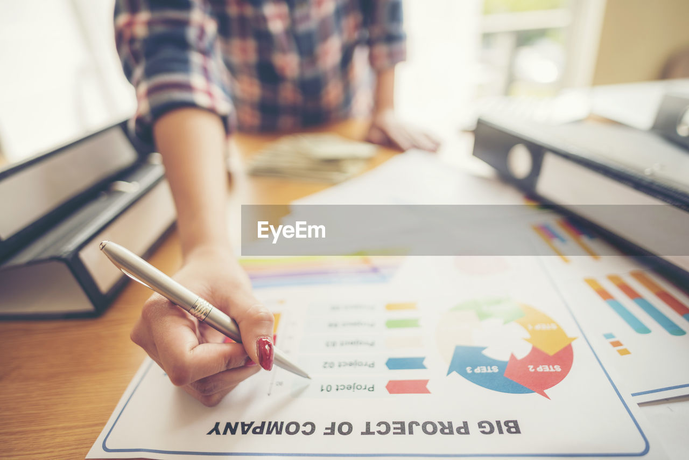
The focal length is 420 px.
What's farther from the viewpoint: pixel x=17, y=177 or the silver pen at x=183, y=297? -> Pixel x=17, y=177.
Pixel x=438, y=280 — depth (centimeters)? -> 29.5cm.
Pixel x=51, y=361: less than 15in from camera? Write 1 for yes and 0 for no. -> 1
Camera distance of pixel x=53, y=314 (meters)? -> 0.291m.
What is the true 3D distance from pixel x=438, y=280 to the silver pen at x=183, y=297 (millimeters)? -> 168mm.
